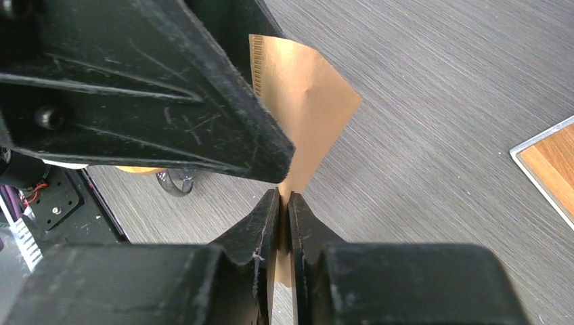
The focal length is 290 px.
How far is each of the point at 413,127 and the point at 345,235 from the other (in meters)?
0.166

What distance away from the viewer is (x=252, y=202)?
1.287 ft

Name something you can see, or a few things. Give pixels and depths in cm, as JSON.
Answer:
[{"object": "brown filter", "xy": [304, 108], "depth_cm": 12.4}]

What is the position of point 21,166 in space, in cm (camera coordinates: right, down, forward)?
(-37.6, 0.4, 40.9)

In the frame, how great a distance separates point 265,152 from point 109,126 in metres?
0.050

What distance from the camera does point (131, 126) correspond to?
93mm

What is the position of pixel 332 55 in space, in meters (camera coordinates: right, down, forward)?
(0.064, -0.159, 0.431)

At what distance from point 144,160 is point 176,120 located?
0.054ft

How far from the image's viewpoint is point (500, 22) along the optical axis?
0.400 meters

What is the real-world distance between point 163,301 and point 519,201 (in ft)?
1.372

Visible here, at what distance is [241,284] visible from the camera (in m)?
0.048

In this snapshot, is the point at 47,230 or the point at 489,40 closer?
the point at 489,40

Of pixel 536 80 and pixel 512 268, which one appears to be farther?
pixel 536 80

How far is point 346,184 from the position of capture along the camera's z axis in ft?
1.237

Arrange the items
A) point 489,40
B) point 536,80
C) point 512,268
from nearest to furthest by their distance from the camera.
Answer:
1. point 512,268
2. point 536,80
3. point 489,40

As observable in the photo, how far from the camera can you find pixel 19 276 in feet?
1.378

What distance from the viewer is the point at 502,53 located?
1.274ft

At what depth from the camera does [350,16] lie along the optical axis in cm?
44.4
